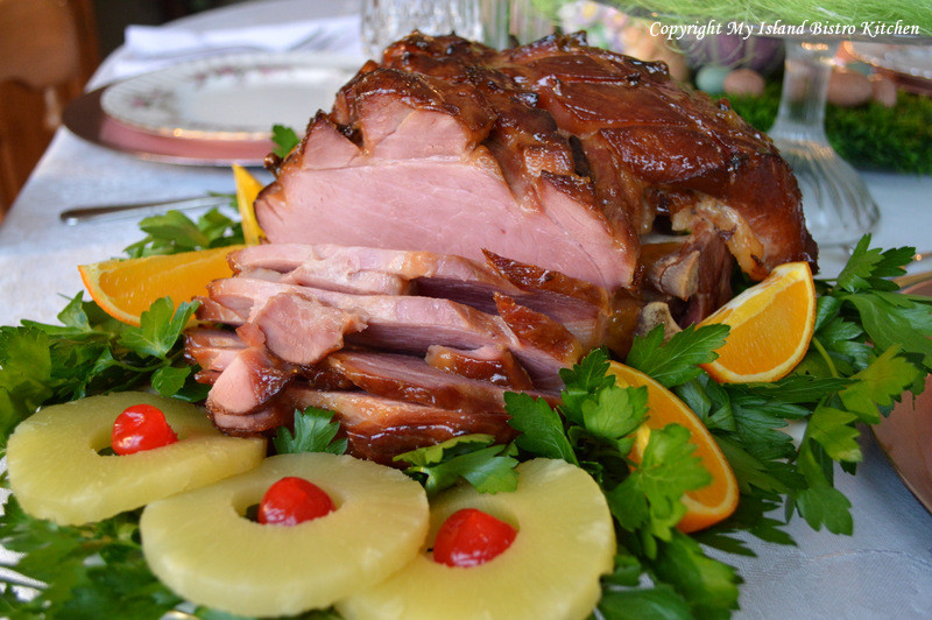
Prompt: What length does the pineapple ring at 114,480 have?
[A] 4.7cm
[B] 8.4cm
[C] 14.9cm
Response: [B] 8.4cm

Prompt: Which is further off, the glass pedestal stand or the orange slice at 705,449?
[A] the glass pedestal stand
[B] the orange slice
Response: [A] the glass pedestal stand

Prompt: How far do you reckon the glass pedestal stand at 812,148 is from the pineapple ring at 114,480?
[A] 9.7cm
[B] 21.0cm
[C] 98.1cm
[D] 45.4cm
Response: [D] 45.4cm

